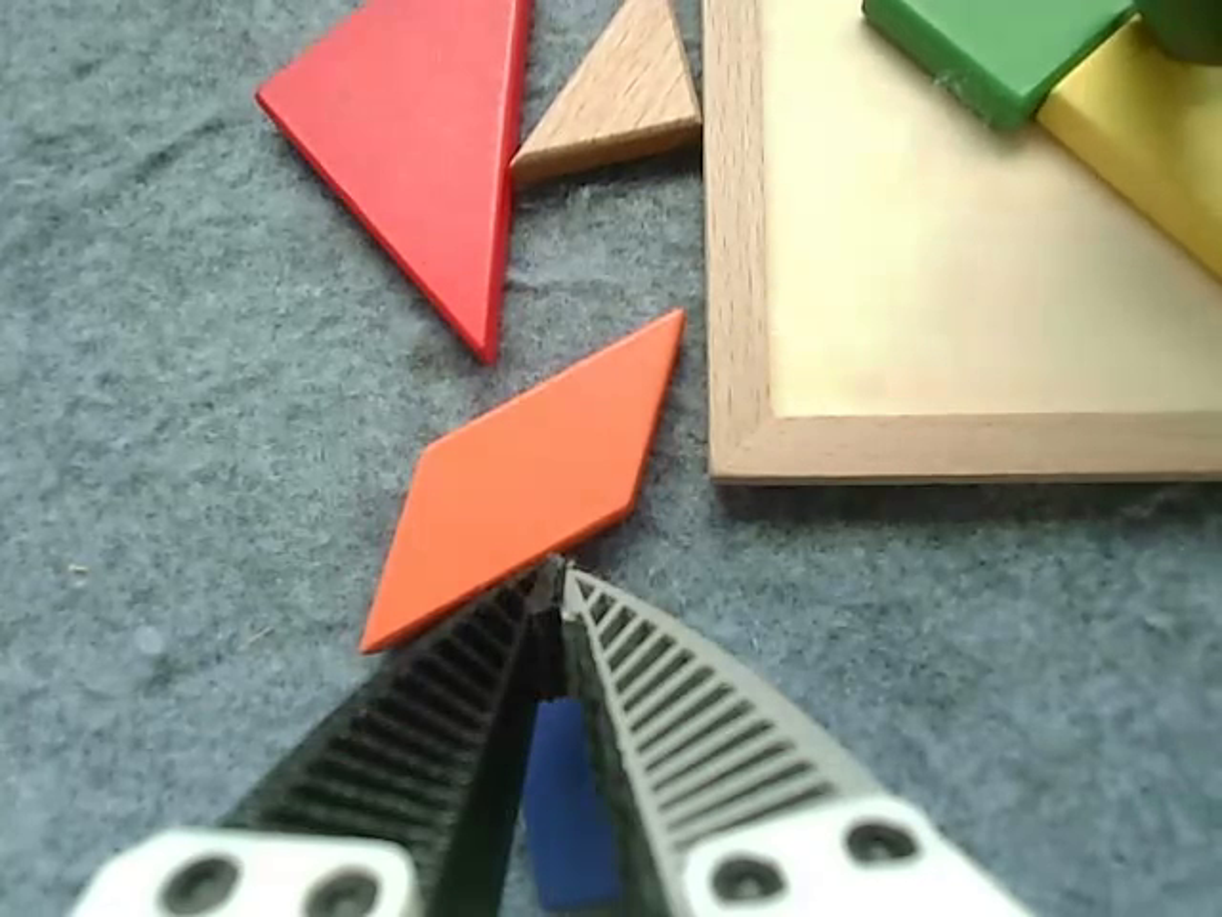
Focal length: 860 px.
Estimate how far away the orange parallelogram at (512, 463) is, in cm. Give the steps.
True span: about 2.6 cm
Edge pixels: (485, 414), (561, 551)
Span in the image = sqrt((561 - 485)^2 + (551 - 414)^2) = 157 px
Depth = focal length * true span / span in the image = 860 * 2.6 / 157 = 14.2 cm
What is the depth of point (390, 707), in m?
0.10
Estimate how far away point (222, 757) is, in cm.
14.2
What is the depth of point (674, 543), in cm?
14.2
